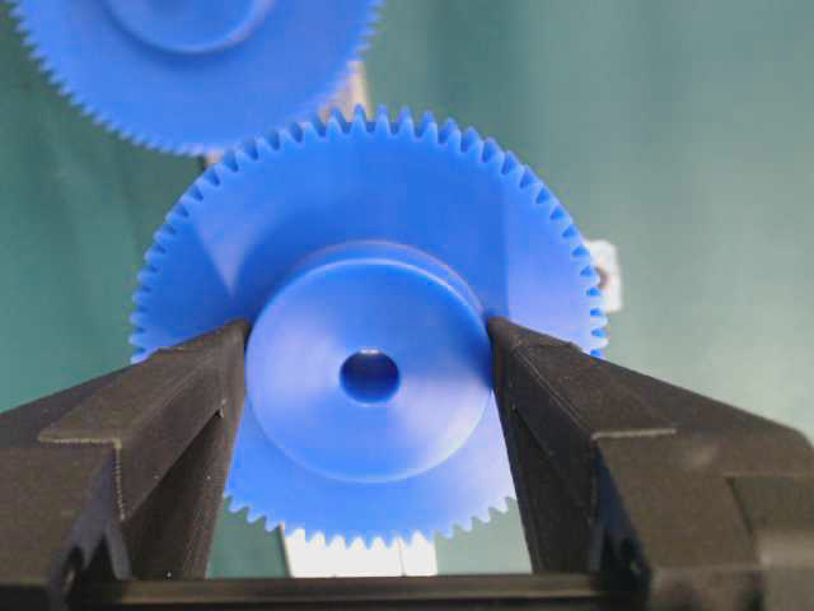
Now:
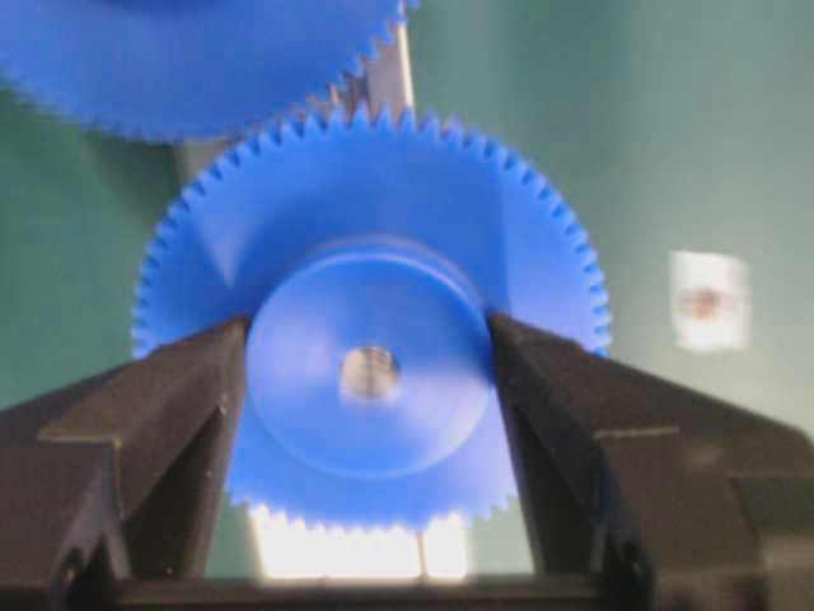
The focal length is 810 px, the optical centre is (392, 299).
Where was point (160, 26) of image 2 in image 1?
[207, 78]
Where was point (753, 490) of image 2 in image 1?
on the gripper
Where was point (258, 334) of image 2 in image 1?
moved
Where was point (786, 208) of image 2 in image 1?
[634, 205]
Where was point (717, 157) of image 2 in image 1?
[582, 170]
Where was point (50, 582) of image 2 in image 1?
on the gripper
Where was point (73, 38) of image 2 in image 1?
[155, 87]
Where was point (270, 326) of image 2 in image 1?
moved
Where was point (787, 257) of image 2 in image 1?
[640, 242]
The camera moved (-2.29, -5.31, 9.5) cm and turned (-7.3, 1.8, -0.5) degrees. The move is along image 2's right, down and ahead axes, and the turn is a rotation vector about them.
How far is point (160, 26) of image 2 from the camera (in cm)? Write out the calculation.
In image 1: (207, 78)
Lens distortion: small
Corrected for the turn = (207, 78) rotated by (7.3, -1.8, 0.5) degrees = (174, -42)
Parallax in y = -42 - 26 = -68 px
Pixels from centre = -42 - 299 = -341 px
Depth = (focal length * move down - pixels from centre * move ahead) / parallax = (810 * (-5.31) - (-341) * 9.5) / (-68) = (-4301.1 - (-3239.5)) / (-68) = -1061.6 / (-68) = 15.6 cm
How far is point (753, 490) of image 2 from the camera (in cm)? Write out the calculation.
In image 1: it moves with the camera, so can't triangulate
Estimated depth ~ 8.8 cm
